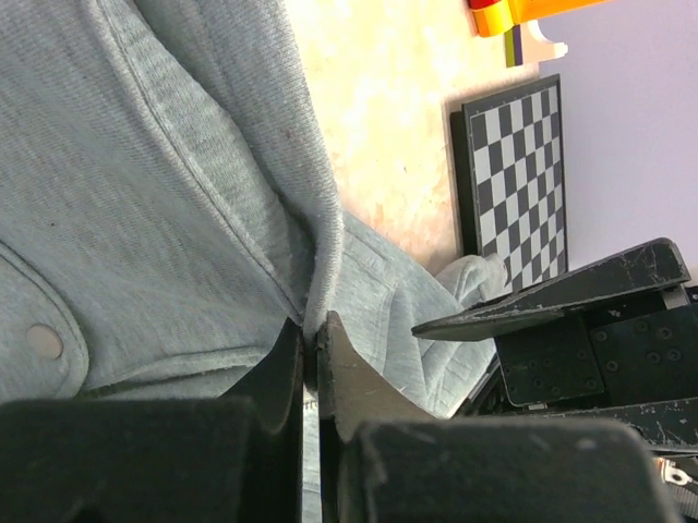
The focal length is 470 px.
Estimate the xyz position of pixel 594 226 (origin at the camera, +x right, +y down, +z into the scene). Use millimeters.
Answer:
(389, -56, 776)

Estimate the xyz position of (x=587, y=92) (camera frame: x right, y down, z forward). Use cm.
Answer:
(34.3, -24.5, 70.3)

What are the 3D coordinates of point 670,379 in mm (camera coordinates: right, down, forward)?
(138, 51, 212)

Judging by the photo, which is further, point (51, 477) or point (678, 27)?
point (678, 27)

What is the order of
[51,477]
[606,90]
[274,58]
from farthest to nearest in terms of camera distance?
[606,90], [274,58], [51,477]

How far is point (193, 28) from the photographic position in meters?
0.110

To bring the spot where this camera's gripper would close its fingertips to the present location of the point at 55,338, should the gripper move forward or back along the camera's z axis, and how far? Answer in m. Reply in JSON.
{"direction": "forward", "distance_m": 0.026}

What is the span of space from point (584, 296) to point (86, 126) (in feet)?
0.685

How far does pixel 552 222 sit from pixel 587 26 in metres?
0.274

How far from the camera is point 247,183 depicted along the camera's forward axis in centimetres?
12.4

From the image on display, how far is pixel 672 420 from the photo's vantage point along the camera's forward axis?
0.200 m

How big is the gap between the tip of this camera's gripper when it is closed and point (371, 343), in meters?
0.250

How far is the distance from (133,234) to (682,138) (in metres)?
0.753

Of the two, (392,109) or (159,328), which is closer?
(159,328)

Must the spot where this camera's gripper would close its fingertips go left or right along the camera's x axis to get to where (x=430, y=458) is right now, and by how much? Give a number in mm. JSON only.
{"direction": "right", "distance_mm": 16}

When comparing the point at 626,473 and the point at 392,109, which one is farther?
the point at 392,109

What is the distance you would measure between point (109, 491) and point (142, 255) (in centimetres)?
13.4

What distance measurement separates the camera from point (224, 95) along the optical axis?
118 millimetres

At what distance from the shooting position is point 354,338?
1.241ft

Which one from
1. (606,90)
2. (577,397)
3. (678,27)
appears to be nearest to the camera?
(577,397)

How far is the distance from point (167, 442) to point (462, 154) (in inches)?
19.86

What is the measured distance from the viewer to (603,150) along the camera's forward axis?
2.378ft

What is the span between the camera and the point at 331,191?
12.4 cm

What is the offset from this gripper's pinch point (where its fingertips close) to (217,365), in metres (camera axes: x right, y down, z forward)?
(-0.039, 0.020, 0.026)

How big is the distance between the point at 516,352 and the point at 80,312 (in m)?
0.207

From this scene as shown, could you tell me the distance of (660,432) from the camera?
7.88 inches

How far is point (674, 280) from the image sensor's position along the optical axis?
210 millimetres
